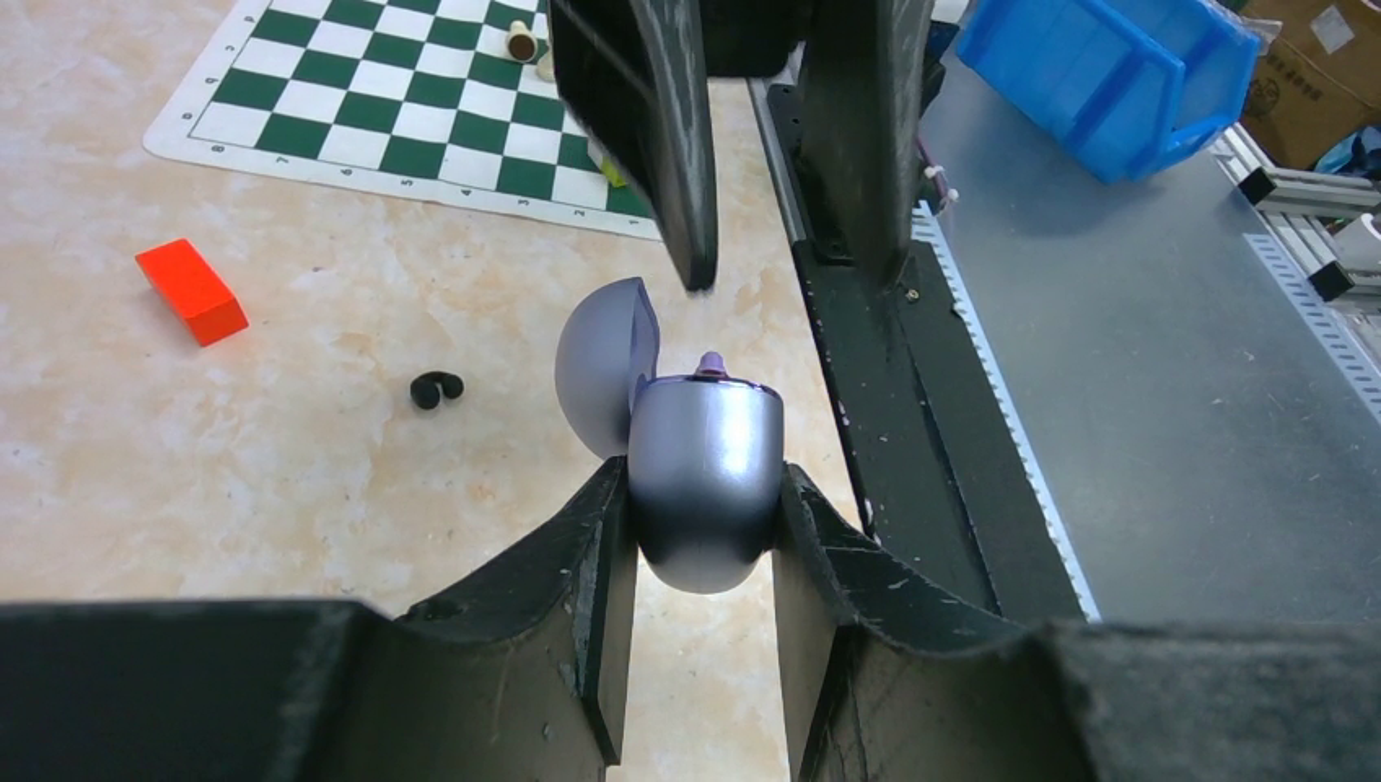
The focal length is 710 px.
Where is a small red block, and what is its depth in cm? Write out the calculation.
Pixel: (184, 281)
Opposite edges: (159, 248), (228, 334)
Apparent span = sqrt((228 - 159)**2 + (334 - 248)**2) = 110 px
Real span ~ 5.5 cm
Depth = focal length * real span / apparent span = 710 * 5.5 / 110 = 35.5 cm
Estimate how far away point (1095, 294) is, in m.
0.558
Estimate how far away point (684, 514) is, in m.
0.113
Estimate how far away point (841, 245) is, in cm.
51.2
